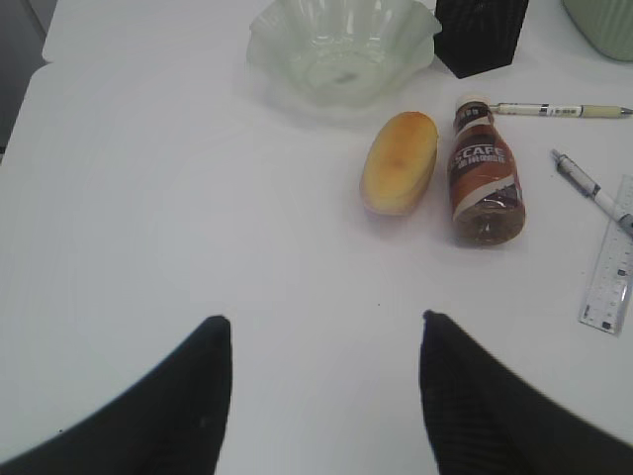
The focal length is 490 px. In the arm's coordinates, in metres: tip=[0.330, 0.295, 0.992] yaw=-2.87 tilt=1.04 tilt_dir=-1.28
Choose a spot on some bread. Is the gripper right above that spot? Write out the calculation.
Bread: pixel (398, 160)
Spot straight below the gripper: below the image
Error right in the image ≈ 0.058 m
Error up in the image ≈ 0.243 m
Image right, in the arm's axes = (cos(yaw), sin(yaw)) = (cos(-2.87), sin(-2.87)) = (-0.963, -0.268)
Image up, in the arm's axes = (-sin(yaw), cos(yaw)) = (0.268, -0.963)
Move = error right × image right + error up × image up = 0.058 × (-0.963, -0.268) + 0.243 × (0.268, -0.963) = (0.009, -0.250) m
Target = tip + move = (0.330, 0.295) + (0.009, -0.250) = (0.339, 0.045) m
Length of the move = √(0.009² + (-0.250)²) = 0.250 m
Lined up (within 0.02 m)? 0.250 ≥ 0.02, so no
